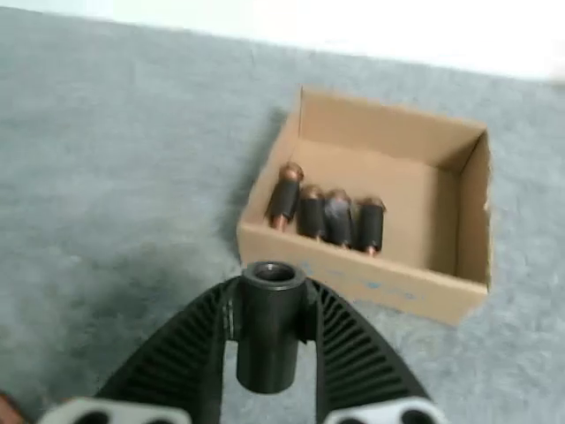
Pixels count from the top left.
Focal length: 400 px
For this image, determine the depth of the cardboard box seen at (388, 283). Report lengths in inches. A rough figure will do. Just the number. 9
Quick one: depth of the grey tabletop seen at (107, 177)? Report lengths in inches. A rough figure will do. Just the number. 13
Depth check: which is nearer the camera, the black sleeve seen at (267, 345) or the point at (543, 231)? black sleeve seen at (267, 345)
